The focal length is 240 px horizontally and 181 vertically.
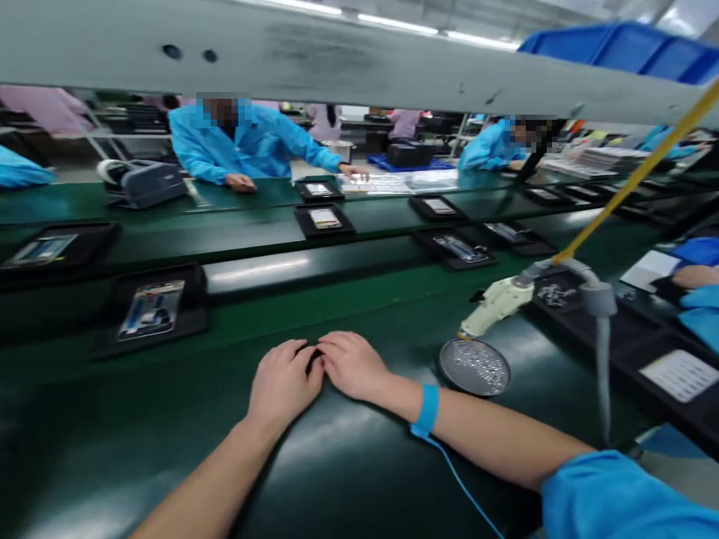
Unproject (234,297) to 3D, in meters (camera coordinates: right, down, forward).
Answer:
(-0.251, 0.075, 0.495)

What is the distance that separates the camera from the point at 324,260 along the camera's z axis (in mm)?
622

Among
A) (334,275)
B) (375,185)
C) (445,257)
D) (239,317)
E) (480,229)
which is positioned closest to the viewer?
(239,317)

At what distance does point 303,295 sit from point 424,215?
0.62m

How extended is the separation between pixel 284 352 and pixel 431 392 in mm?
222

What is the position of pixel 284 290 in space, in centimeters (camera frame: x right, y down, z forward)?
(-15.8, 6.0, 51.2)

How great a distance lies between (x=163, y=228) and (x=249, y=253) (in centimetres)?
31.0

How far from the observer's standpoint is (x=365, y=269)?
59.2 centimetres

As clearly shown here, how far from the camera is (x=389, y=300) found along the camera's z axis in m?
0.52

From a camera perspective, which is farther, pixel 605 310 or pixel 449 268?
pixel 449 268

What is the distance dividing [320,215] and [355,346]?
61.4 cm

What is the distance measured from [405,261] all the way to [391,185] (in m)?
0.69

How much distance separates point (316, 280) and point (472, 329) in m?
0.34

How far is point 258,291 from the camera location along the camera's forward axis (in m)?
0.51

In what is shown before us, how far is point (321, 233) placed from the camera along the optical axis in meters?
0.73

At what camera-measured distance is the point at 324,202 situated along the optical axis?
0.90m

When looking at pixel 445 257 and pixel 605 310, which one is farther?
pixel 445 257

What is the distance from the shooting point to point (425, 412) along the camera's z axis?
0.969 ft

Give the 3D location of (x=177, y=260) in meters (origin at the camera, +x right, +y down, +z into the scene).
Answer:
(-0.443, -0.028, 0.604)

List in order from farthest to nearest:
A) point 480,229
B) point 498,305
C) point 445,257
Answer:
point 480,229 > point 445,257 > point 498,305

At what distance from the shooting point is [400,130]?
3.85m

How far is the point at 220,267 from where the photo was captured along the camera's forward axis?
23.59 inches

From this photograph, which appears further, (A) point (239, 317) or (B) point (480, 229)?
(B) point (480, 229)
